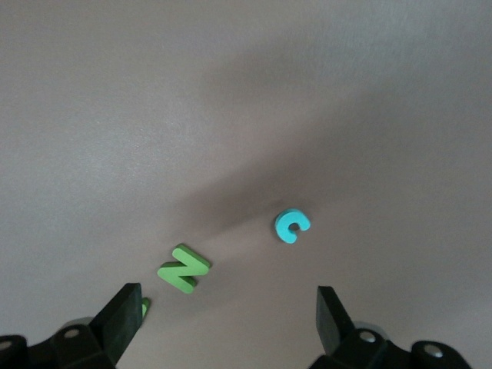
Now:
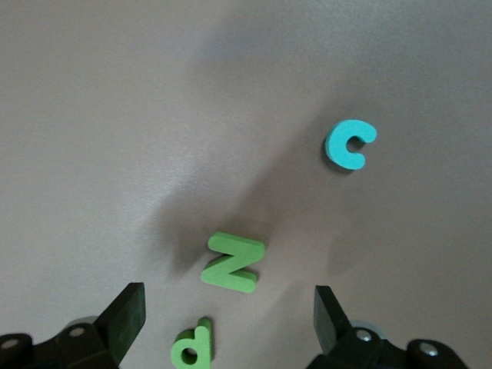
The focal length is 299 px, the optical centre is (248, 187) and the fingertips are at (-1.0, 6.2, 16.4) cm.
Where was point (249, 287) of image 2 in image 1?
[188, 290]
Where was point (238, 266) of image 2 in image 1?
[187, 274]
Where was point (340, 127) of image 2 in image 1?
[287, 215]
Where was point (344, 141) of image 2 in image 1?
[288, 224]
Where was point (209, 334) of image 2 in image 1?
[145, 311]
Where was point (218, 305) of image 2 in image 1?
[160, 293]
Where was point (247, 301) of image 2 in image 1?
[181, 297]
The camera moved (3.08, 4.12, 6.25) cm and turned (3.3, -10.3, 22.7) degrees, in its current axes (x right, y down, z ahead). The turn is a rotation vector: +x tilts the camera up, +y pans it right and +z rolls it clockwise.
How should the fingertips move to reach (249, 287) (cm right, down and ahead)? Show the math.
In image 1: (188, 290)
Lens distortion: small
Without the rotation = (188, 290) rotated by (-3.3, 10.3, -22.7) degrees = (289, 313)
Parallax in x = 289 - 249 = 40 px
Pixels from centre = 289 - 248 = 41 px
Depth = (focal length · move right - pixels from centre · move ahead) / parallax = (299 · 3.08 - 41 · 6.25) / 40 = (920.92 - 256.25) / 40 = 664.67 / 40 = 16.6 cm
Right of the camera = (x - centre x) · depth / focal length = (249 - 248) · 16.6 / 299 = 0.1 cm
Down from the camera = (y - centre y) · depth / focal length = (287 - 187) · 16.6 / 299 = 5.6 cm
Offset = (right, down, depth) - fingertips = (0.1, 5.6, 16.6) - (-1.0, 6.2, 16.4) = (1.1, -0.6, 0.2) cm
Between the fingers? yes
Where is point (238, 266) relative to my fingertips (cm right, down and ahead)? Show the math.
In image 1: (187, 274)
Lens distortion: small
Without the rotation = (187, 274) rotated by (-3.3, 10.3, -22.7) degrees = (281, 298)
Parallax in x = 281 - 238 = 43 px
Pixels from centre = 281 - 248 = 33 px
Depth = (focal length · move right - pixels from centre · move ahead) / parallax = (299 · 3.08 - 33 · 6.25) / 43 = (920.92 - 206.25) / 43 = 714.67 / 43 = 16.6 cm
Right of the camera = (x - centre x) · depth / focal length = (238 - 248) · 16.6 / 299 = -0.6 cm
Down from the camera = (y - centre y) · depth / focal length = (266 - 187) · 16.6 / 299 = 4.4 cm
Offset = (right, down, depth) - fingertips = (-0.6, 4.4, 16.6) - (-1.0, 6.2, 16.4) = (0.4, -1.8, 0.2) cm
Between the fingers? no
